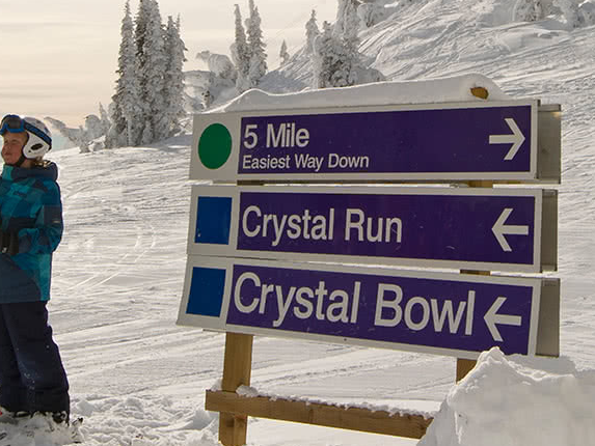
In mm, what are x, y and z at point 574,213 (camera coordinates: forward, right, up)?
(15534, 3971, 144)

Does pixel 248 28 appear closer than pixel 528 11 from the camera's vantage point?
No

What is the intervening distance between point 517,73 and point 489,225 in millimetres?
31470

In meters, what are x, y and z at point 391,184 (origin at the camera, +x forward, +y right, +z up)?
(4.76, 0.42, 0.17)

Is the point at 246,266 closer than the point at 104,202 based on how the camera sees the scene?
Yes

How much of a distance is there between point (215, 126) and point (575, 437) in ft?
8.93

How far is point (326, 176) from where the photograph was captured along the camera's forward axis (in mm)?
4920

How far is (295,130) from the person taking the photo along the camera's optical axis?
16.6ft

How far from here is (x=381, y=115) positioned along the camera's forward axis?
4784 mm

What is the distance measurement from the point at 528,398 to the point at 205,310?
2.23 metres

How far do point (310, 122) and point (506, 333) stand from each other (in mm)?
1345

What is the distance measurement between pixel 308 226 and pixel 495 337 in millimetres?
1019

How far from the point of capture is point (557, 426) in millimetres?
3205

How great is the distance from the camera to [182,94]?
51.5 m

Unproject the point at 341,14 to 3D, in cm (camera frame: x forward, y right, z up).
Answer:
(6449, 262, 1247)

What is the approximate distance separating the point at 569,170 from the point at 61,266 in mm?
9236

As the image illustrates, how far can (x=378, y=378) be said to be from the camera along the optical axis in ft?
21.7

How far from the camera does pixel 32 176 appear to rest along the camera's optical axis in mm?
5455

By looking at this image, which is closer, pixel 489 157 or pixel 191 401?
pixel 489 157

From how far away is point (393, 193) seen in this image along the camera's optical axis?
4.72 metres

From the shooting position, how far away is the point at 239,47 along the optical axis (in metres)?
71.4

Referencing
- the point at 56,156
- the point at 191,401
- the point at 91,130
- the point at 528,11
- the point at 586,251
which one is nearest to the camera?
the point at 191,401

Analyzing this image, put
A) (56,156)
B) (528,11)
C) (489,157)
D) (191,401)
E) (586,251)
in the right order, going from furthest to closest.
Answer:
(528,11)
(56,156)
(586,251)
(191,401)
(489,157)
